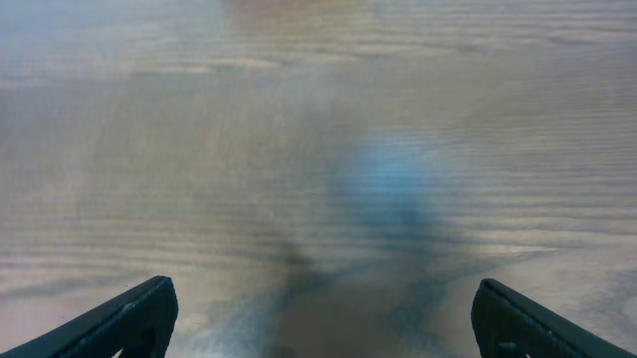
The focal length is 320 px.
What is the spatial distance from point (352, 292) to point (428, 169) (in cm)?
9.9

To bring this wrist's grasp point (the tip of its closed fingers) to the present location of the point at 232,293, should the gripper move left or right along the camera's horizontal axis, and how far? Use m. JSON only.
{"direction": "left", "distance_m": 0.052}

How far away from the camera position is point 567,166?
0.22 m

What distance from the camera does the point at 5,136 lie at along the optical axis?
0.26 metres

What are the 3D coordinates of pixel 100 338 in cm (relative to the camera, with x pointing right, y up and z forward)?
(-4.6, -3.3, 6.7)

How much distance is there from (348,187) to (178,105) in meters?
0.16

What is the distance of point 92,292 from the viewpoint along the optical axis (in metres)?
0.20

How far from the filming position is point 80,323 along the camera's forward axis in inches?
2.59

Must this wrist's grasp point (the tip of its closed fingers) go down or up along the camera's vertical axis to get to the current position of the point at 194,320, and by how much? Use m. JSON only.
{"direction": "down", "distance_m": 0.048}

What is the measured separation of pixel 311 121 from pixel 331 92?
0.03m

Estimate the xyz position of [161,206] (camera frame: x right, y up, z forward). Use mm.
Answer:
(-110, -19, 223)

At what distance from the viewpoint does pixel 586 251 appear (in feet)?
0.62

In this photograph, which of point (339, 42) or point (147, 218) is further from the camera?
point (339, 42)

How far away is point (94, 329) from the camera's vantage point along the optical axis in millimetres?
65

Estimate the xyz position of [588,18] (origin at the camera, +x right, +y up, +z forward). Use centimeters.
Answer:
(24.5, 14.8, 29.3)

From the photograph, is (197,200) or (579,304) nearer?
(579,304)

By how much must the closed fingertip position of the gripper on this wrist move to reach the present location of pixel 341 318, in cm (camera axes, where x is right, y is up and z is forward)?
(1.3, -4.4, 8.5)

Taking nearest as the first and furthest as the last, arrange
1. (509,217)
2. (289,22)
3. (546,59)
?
1. (509,217)
2. (546,59)
3. (289,22)

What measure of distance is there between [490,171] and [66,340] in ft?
0.76

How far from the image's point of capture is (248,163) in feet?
0.78

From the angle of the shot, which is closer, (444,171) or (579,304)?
(579,304)

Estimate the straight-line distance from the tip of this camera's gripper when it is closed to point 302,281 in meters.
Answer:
0.10

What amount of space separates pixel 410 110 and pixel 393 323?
155mm

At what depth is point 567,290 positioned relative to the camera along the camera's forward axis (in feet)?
0.59

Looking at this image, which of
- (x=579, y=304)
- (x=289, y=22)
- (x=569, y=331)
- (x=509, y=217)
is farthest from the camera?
(x=289, y=22)

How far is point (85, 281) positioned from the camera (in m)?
0.20

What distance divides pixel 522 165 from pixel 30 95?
411mm
